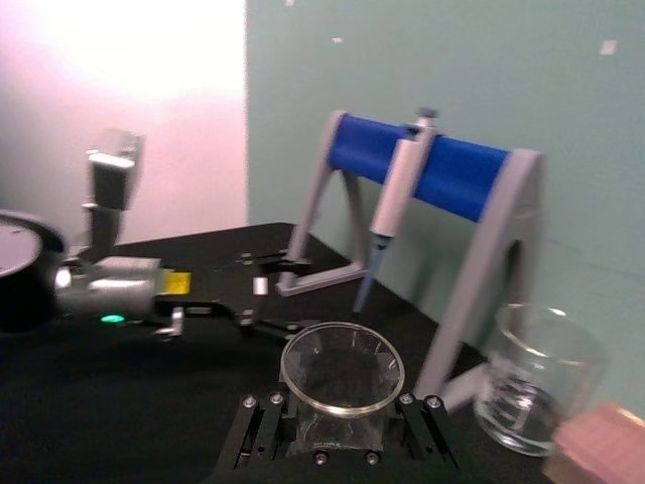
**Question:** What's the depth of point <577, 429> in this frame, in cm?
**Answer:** 34.4

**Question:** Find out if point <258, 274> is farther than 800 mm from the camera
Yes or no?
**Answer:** No

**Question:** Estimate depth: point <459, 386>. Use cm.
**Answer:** 43.4

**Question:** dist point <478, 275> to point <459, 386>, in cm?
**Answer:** 15.2

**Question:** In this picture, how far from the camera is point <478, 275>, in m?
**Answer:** 0.355

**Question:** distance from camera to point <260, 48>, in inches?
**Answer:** 36.0

